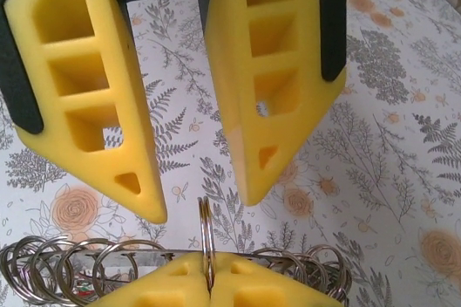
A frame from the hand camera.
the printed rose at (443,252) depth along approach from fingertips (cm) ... 17
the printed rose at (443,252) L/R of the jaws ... right
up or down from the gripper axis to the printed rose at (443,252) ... down
